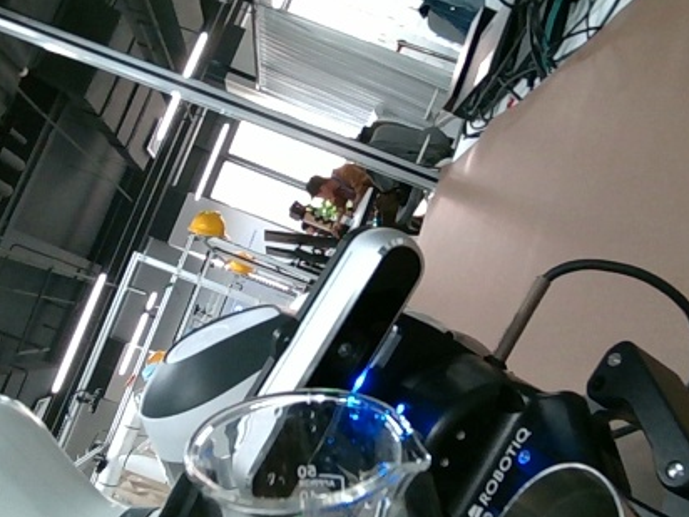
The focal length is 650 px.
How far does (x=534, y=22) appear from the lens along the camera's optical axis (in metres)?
0.897

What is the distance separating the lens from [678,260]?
0.411 metres

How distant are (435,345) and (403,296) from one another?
3.9 cm

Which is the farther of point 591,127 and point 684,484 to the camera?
point 591,127

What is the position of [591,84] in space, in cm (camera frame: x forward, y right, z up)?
(69.6, 26.7, 18.8)

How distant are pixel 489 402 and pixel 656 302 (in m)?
0.224

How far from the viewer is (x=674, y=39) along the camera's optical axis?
0.533m

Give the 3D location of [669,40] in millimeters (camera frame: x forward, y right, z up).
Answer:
(542, 275, 184)

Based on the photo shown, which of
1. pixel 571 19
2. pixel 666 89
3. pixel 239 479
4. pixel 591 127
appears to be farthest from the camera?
pixel 571 19

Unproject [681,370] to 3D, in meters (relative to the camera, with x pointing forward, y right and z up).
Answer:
(0.366, 0.193, -0.064)

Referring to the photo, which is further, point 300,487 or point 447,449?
point 447,449

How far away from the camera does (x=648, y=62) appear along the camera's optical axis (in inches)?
22.41

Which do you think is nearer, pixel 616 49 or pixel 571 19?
pixel 616 49

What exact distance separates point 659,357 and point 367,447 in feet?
0.961

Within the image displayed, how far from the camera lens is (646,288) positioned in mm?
438

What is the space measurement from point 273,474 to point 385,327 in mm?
100

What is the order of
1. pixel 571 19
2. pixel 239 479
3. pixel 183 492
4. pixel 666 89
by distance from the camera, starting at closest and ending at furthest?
1. pixel 183 492
2. pixel 239 479
3. pixel 666 89
4. pixel 571 19

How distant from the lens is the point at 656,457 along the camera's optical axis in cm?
20.9

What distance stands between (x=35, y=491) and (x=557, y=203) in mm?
535

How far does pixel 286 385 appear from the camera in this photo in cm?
25.2

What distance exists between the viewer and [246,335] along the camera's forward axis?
14.72 inches

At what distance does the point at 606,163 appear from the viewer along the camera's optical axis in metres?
0.578

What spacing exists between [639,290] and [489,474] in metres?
0.258
